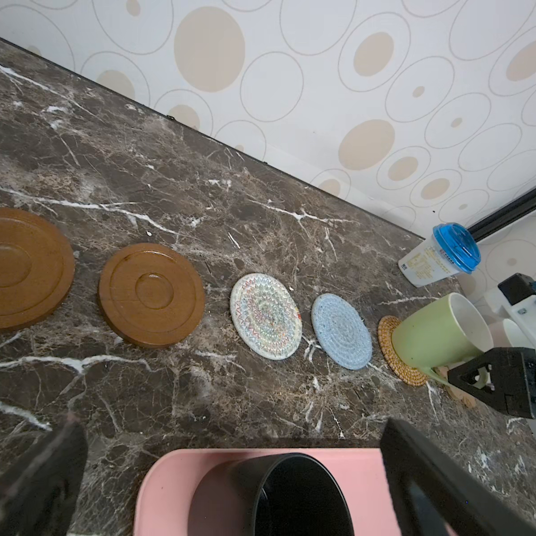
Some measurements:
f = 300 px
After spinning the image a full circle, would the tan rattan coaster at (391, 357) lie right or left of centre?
right
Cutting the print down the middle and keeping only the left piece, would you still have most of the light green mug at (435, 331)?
no
